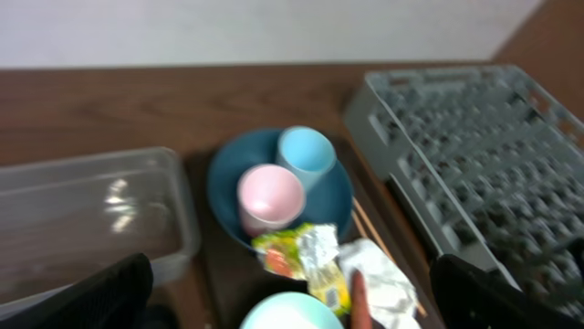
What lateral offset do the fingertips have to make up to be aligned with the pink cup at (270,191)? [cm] Just about 2.9 centimeters to the left.
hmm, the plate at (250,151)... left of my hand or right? Left.
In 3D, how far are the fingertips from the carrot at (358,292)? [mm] 318 millimeters away.
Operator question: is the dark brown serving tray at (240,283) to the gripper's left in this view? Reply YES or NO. YES
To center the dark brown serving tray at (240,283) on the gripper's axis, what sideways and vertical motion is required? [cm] It's 6.6 centimeters to the left and 21.7 centimeters down.
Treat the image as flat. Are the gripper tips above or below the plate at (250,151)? The gripper tips appear below the plate at (250,151) in the image.
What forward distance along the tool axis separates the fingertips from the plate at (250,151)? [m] Looks like 0.345 meters.
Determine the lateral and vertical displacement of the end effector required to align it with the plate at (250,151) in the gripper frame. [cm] The in-plane displacement from the gripper axis to the plate at (250,151) amounts to 6.7 centimeters to the left and 10.8 centimeters down.
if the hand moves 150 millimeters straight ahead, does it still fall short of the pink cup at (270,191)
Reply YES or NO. YES
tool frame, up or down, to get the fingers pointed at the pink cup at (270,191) In the gripper's frame, pointing straight at the pink cup at (270,191) requires the gripper to move down.
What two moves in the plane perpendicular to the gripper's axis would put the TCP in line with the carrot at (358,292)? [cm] Aligning the claw with the carrot at (358,292) in gripper coordinates takes 8.1 centimeters to the right and 23.8 centimeters down.
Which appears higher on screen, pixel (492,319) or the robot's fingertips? In the image, the robot's fingertips appear higher than pixel (492,319).
